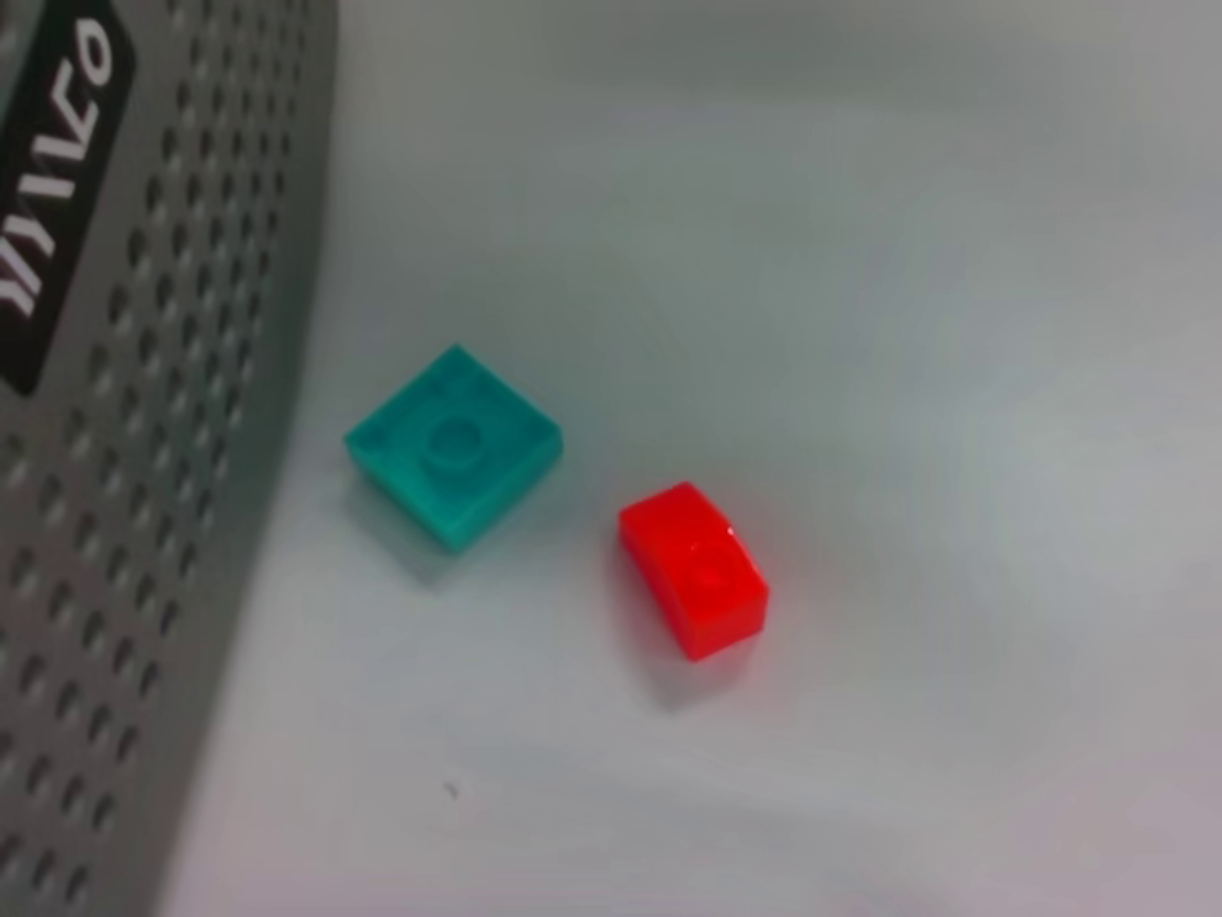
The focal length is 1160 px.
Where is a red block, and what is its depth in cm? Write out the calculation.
Position in the image: (695, 568)
Edge pixels: (654, 495), (738, 642)
Size in the image = √((738 - 654)² + (642 - 495)²) = 169 px
Physical size ≈ 3.2 cm
Depth = focal length · physical size / size in the image = 1160 · 3.2 / 169 = 22.0 cm
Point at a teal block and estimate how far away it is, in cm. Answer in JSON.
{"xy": [457, 446], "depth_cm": 23.4}
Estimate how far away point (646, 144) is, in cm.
28.1
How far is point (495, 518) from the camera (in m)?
0.232
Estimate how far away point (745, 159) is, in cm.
27.7
